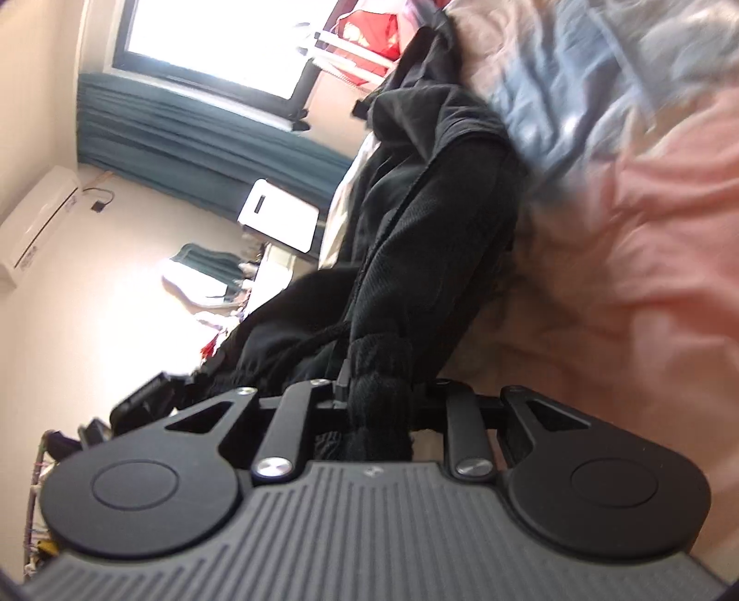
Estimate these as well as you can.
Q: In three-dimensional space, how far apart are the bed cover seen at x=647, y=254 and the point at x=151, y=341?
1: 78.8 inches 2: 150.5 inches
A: 1: 78.8 inches
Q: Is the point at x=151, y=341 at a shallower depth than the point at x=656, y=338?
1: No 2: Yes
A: 1: No
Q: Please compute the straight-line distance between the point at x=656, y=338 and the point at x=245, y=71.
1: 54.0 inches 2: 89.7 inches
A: 2: 89.7 inches
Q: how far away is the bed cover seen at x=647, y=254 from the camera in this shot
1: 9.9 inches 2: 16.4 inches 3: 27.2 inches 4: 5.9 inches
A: 4: 5.9 inches
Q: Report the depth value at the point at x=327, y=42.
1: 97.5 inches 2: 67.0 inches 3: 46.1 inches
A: 3: 46.1 inches
